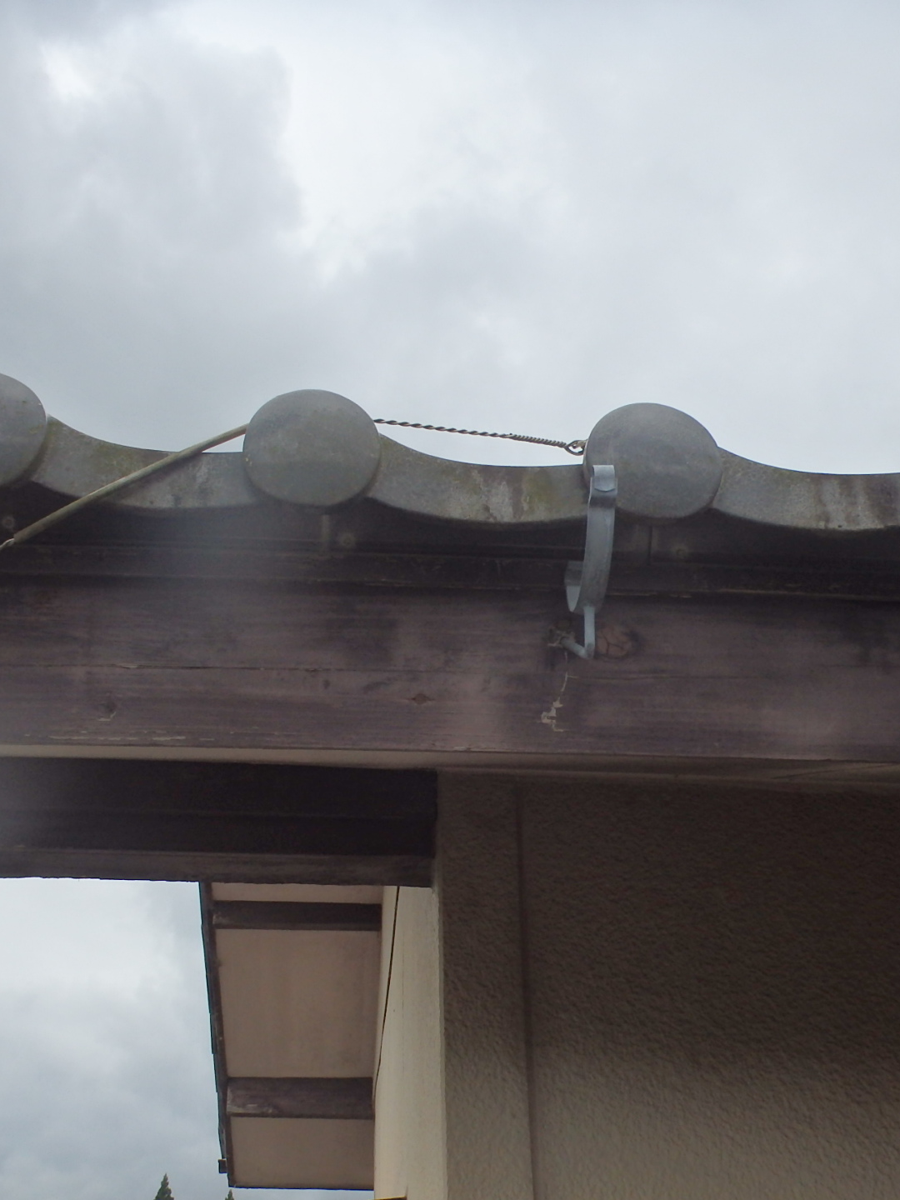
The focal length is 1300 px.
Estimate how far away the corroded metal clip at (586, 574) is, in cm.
102.3
